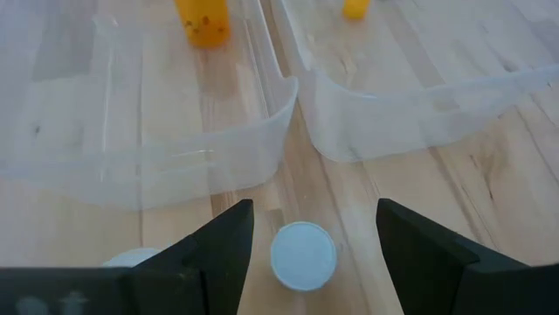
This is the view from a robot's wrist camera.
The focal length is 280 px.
Operator question: is the small bottle @ column 204, row 13 on the right of the gripper?
[A] Yes
[B] No
[B] No
What's the forward offset of the small bottle @ column 204, row 13 from the fingertips along the tool axis?
[A] 14.1 centimetres
[B] 44.3 centimetres
[C] 7.9 centimetres
[D] 25.0 centimetres
[A] 14.1 centimetres
